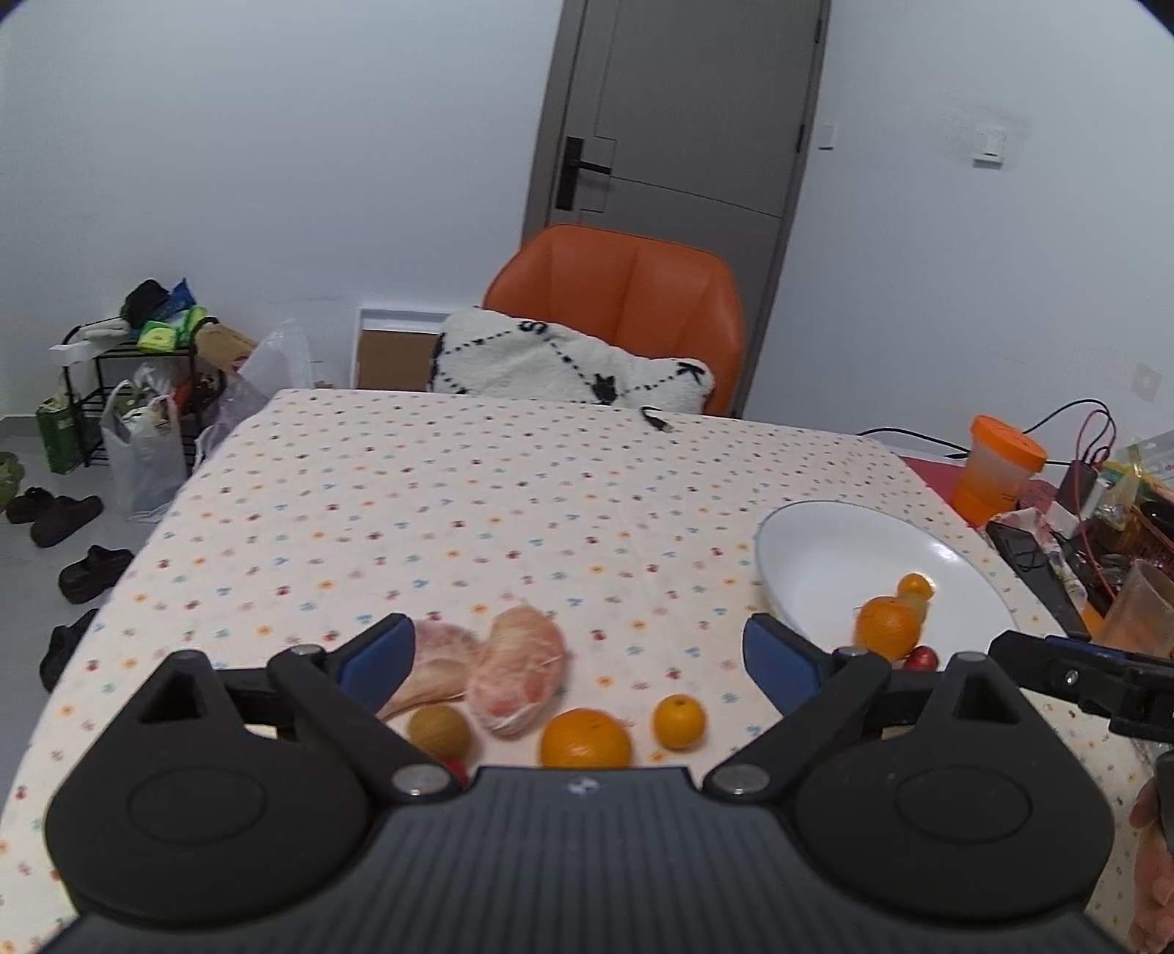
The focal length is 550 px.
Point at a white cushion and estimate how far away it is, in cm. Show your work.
Location: (566, 364)
Endpoints: (437, 349), (713, 374)
Size in pixels = sqrt((713 - 437)**2 + (374 - 349)**2) = 277 px
Actual size ~ 46.9 cm
Distance = focal length * actual size / size in pixels = 550 * 46.9 / 277 = 93.1 cm
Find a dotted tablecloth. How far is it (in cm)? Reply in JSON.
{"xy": [456, 507], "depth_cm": 37.2}
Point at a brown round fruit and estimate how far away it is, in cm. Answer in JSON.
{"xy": [439, 731], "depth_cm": 19.9}
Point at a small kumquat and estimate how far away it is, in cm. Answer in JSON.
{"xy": [679, 721], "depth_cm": 22.4}
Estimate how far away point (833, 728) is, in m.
0.069
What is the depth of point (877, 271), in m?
1.233
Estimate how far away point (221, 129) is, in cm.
116.0
